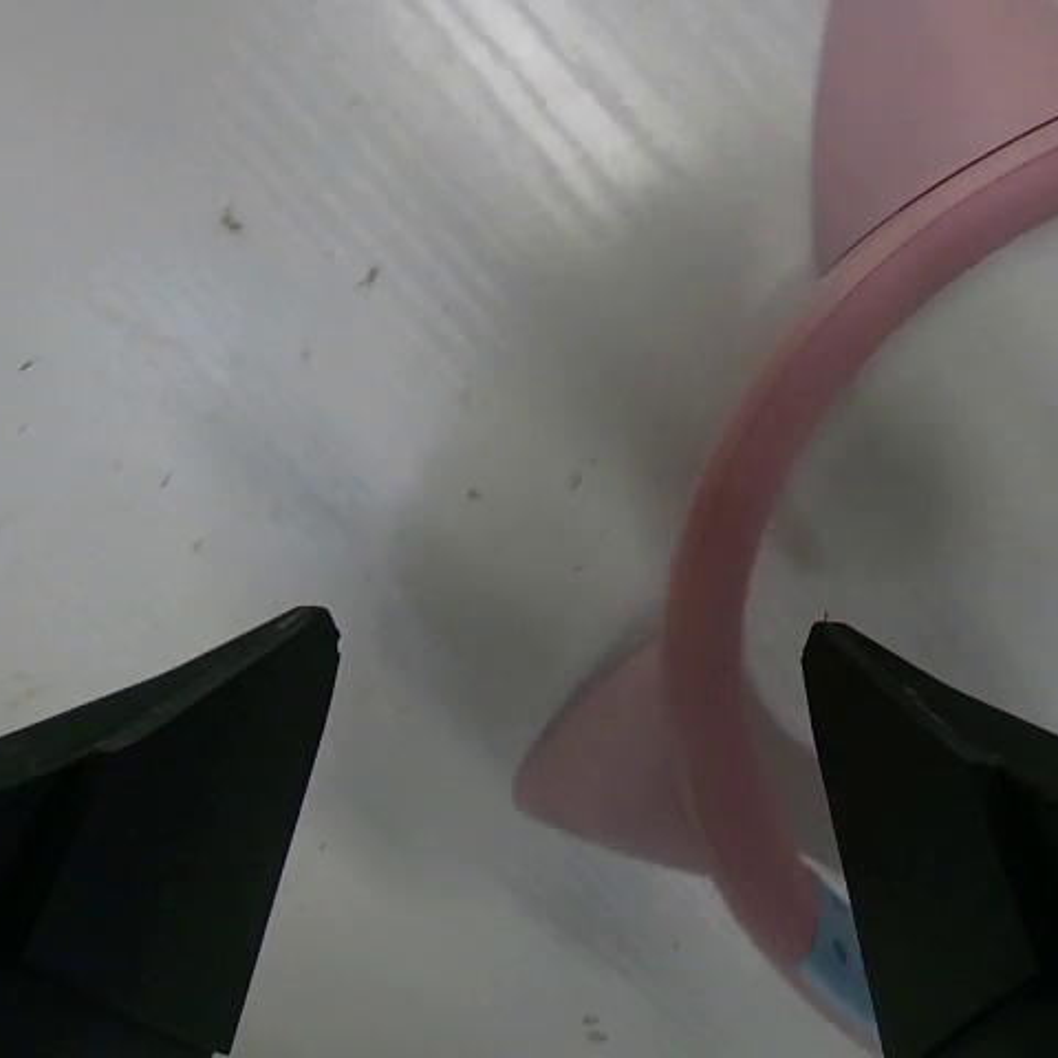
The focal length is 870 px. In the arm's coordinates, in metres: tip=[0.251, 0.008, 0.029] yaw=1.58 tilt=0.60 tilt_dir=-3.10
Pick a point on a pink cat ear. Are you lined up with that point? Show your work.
Pink cat ear: pixel (931, 82)
Going straight down, the gripper lands at: (571, 594)
Error right in the picture ≈ 0.059 m
Error up in the picture ≈ 0.089 m
Picture right, in the arm's axes = (cos(yaw), sin(yaw)) = (cos(1.58), sin(1.58)) = (-0.009, 1.000)
Picture up, in the arm's axes = (-sin(yaw), cos(yaw)) = (-1.000, -0.009)
Move = error right × picture right + error up × picture up = 0.059 × (-0.009, 1.000) + 0.089 × (-1.000, -0.009) = (-0.090, 0.058) m
Target = tip + move = (0.251, 0.008) + (-0.090, 0.058) = (0.161, 0.066) m
Distance to move = √((-0.090)² + 0.058²) = 0.107 m
Lined up (within 0.02 m)? 0.107 ≥ 0.02, so no
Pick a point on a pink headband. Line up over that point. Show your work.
Pink headband: pixel (979, 120)
Going straight down, the gripper lands at: (571, 594)
Error right in the picture ≈ 0.067 m
Error up in the picture ≈ 0.084 m
Picture right, in the arm's axes = (cos(yaw), sin(yaw)) = (cos(1.58), sin(1.58)) = (-0.009, 1.000)
Picture up, in the arm's axes = (-sin(yaw), cos(yaw)) = (-1.000, -0.009)
Move = error right × picture right + error up × picture up = 0.067 × (-0.009, 1.000) + 0.084 × (-1.000, -0.009) = (-0.085, 0.066) m
Target = tip + move = (0.251, 0.008) + (-0.085, 0.066) = (0.166, 0.074) m
Distance to move = √((-0.085)² + 0.066²) = 0.108 m
Lined up to begin with (within 0.02 m)? 0.108 ≥ 0.02, so no
